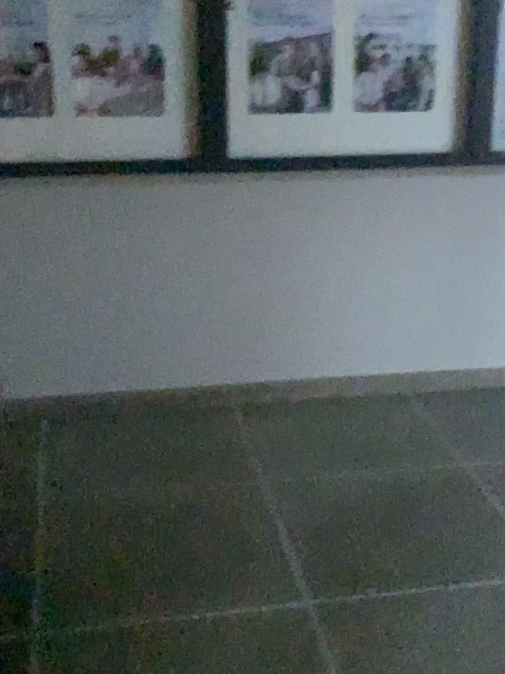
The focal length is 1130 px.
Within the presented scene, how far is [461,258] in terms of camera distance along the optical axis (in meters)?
4.21

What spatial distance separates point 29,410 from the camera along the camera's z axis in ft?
13.4

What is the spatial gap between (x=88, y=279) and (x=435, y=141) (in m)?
1.34

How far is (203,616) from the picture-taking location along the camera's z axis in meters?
2.88

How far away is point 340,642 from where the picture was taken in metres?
2.76

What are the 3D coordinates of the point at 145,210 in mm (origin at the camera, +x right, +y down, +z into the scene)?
(-372, -442, 3955)

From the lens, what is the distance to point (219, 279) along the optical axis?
408 centimetres

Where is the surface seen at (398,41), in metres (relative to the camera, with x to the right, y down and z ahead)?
(0.51, -1.04, 3.90)

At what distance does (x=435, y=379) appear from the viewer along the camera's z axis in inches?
170

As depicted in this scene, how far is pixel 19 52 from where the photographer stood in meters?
3.71

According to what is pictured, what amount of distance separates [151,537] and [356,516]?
1.99 ft

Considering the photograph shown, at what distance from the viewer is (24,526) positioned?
329cm

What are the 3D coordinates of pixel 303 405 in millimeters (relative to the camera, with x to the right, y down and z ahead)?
(190, 251, 4163)

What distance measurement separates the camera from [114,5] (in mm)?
3701
